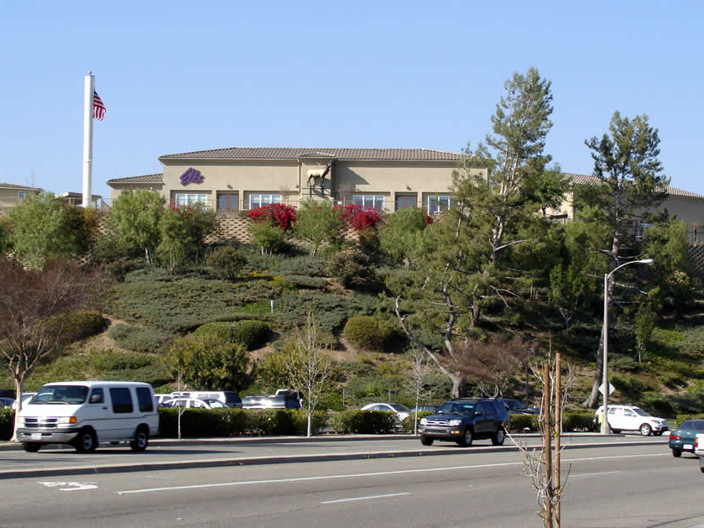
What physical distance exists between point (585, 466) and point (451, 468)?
13.5 feet

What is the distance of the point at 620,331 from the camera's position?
57.3m

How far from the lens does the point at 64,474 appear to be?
15396mm

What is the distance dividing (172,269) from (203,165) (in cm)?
1571

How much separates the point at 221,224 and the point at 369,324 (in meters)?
19.9

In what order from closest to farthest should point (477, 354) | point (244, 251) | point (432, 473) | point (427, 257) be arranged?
point (432, 473)
point (477, 354)
point (427, 257)
point (244, 251)

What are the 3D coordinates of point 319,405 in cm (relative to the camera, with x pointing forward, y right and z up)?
(4275, -165, -713)

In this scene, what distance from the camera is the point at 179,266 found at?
62.1 m

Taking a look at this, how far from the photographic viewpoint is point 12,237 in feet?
200

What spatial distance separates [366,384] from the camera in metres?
47.3

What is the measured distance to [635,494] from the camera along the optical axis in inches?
618

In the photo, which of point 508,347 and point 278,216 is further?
point 278,216

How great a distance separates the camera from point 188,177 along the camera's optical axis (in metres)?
73.8

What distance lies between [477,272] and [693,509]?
36.8m

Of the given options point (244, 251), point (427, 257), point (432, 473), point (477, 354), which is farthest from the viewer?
point (244, 251)

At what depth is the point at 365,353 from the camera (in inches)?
2079

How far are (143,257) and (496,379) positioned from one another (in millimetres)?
31825

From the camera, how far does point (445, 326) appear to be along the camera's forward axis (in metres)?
51.8

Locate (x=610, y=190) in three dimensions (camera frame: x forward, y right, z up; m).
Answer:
(52.00, 16.05, 4.54)

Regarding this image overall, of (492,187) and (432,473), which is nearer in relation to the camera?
(432,473)

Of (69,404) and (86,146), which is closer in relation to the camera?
(69,404)

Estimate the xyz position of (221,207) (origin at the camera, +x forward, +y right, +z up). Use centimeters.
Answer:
(7392, -1140, 490)

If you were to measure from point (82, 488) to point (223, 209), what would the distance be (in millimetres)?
59120
